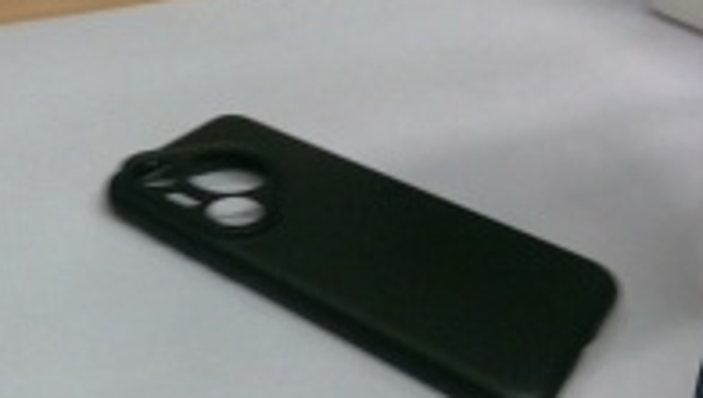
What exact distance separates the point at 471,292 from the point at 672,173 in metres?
0.139

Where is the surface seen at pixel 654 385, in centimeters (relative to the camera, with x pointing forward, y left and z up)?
(23.3, -8.5, -5.4)

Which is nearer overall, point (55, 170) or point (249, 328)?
point (249, 328)

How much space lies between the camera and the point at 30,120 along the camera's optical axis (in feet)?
1.038

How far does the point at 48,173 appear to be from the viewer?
0.933ft

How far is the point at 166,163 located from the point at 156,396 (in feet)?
0.329

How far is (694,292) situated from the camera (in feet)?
0.898

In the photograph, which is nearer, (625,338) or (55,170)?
(625,338)

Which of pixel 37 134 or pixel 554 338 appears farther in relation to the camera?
pixel 37 134

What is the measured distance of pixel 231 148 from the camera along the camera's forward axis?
29.1 cm

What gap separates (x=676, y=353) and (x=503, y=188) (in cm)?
9.3

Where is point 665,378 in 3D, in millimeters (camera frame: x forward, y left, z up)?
(237, -89, -52)

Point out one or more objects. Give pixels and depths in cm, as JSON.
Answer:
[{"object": "black phone case", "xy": [364, 252], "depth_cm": 25.1}]

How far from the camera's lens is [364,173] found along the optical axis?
291mm

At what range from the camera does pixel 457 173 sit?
1.045ft

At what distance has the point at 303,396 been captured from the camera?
211 mm

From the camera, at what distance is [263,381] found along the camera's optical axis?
21.3cm

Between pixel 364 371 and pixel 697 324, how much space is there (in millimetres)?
111
